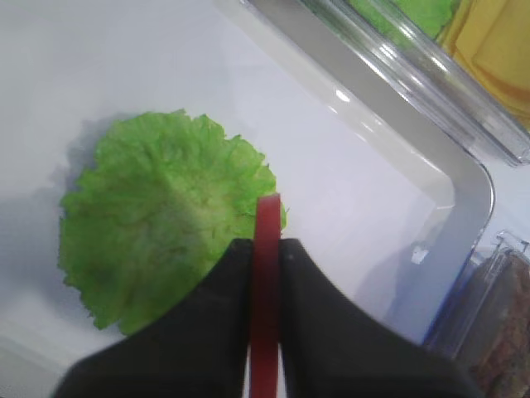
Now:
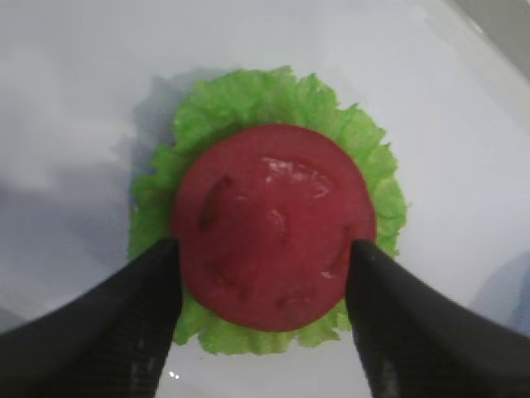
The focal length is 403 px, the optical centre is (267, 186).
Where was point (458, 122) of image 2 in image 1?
[329, 150]
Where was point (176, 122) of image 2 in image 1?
[98, 151]
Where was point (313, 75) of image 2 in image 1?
[204, 115]
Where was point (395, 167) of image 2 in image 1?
[274, 182]
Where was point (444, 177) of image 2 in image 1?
[322, 192]
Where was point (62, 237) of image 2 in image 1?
[5, 248]
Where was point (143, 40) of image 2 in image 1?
[73, 93]
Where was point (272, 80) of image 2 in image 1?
[171, 119]
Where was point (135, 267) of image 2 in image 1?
on the gripper
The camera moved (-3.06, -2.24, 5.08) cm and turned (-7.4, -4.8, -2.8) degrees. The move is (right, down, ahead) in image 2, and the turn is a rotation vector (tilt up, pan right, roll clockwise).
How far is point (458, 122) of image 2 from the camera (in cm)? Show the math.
Same point in image 1: (329, 150)
Lens distortion: small
Corrected for the turn = (329, 150) rotated by (7.4, 4.8, 2.8) degrees = (369, 100)
Shift in x = 369 - 458 = -89 px
Pixels from centre = 369 - 267 = 102 px
Depth = (focal length × move right - pixels from centre × move ahead) / shift = (403 × (-3.06) - 102 × 5.08) / (-89) = (-1233.18 - 518.16) / (-89) = -1751.34 / (-89) = 19.7 cm
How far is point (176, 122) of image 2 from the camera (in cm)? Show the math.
Same point in image 1: (98, 151)
Lens distortion: small
Corrected for the turn = (98, 151) rotated by (7.4, 4.8, 2.8) degrees = (137, 92)
Shift in x = 137 - 176 = -39 px
Pixels from centre = 137 - 267 = -130 px
Depth = (focal length × move right - pixels from centre × move ahead) / shift = (403 × (-3.06) - (-130) × 5.08) / (-39) = (-1233.18 - (-660.4)) / (-39) = -572.78 / (-39) = 14.7 cm
